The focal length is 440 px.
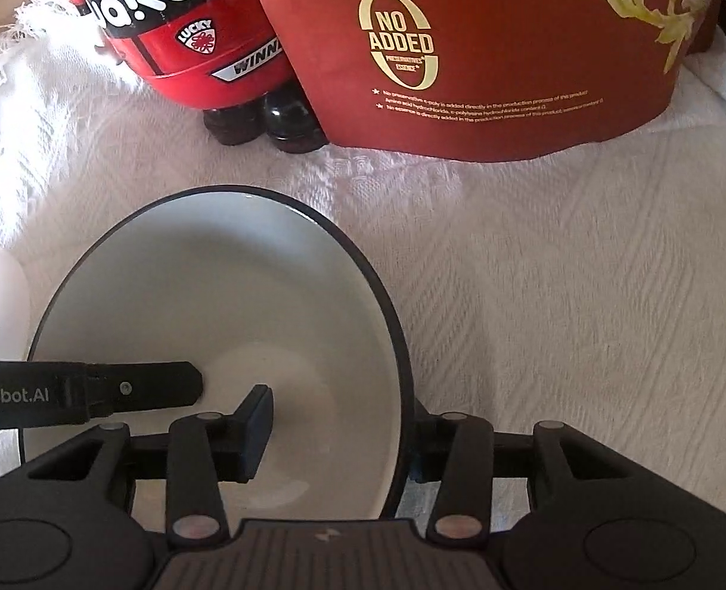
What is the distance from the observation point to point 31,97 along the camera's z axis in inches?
8.84

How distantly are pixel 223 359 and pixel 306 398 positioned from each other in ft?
0.119

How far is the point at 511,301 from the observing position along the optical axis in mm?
172

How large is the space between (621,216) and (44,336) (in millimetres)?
233

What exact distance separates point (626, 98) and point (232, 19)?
0.168 m

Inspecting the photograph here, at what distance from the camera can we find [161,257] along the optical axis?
0.138 m

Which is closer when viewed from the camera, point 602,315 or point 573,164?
point 602,315

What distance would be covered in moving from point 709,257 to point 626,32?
0.102 meters

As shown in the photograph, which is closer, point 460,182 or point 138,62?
point 138,62

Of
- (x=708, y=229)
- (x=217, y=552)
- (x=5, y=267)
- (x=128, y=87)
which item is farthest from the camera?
(x=128, y=87)

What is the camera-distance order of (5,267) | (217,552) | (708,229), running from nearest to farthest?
(217,552), (708,229), (5,267)

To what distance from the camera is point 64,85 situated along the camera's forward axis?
226mm

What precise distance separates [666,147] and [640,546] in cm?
20.0

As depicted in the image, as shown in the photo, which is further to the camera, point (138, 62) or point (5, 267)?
point (5, 267)

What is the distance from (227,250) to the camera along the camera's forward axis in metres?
0.141

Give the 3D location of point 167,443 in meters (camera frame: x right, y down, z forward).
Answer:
(-0.040, 0.031, 0.082)

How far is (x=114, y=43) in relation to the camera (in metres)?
0.144

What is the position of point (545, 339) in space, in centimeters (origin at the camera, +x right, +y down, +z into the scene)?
(7.2, 1.7, 16.3)

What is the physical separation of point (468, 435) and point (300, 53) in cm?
15.2

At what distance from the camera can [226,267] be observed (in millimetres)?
146

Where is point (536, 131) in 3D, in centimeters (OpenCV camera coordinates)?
(7.6, -7.0, 17.3)

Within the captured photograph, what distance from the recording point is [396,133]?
0.194 meters

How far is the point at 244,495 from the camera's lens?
14.1 cm
